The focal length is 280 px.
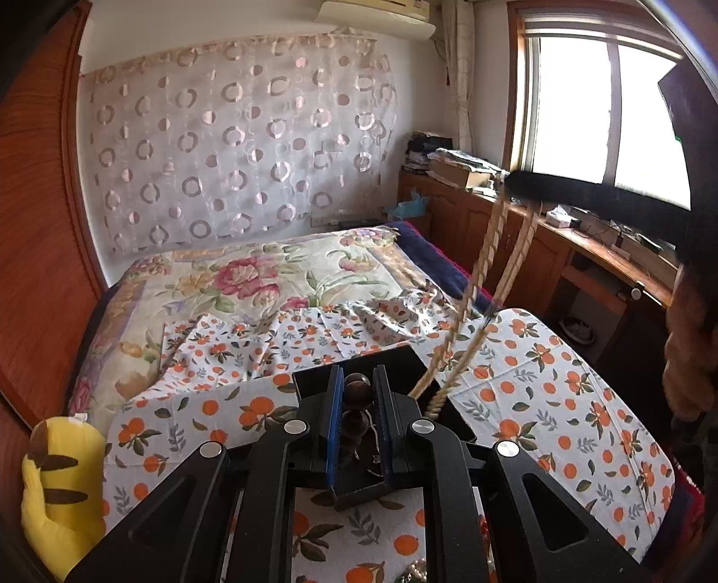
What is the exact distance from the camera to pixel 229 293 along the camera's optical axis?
930mm

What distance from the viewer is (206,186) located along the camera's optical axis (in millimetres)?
1560

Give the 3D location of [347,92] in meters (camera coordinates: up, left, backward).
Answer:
(1.523, 0.079, -1.547)

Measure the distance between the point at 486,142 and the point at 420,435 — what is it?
87.88 inches

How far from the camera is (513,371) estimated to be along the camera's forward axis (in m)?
0.33

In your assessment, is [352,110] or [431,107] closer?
[352,110]

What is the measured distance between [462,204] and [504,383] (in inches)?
60.82

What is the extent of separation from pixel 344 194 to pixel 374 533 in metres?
2.12

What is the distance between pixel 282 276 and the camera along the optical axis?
102.7cm

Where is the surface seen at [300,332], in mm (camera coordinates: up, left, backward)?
(-79, 165, -773)

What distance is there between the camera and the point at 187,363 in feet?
1.91

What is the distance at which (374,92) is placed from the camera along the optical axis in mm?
1607

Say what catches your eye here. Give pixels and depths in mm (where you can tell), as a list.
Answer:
- black jewelry box (404, 358): 286 mm
- cream necklace (480, 278)
- cabinet (557, 268): 1091 mm
- yellow plush toy (58, 484)
- orange-print cloth (561, 403): 279 mm
- floral quilt (269, 278): 1009 mm

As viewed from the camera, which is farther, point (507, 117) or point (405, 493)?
point (507, 117)

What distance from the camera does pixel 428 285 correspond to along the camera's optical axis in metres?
0.98

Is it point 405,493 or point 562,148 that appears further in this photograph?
point 562,148

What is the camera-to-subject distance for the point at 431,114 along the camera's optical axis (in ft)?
6.11

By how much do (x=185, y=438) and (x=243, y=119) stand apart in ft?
6.24
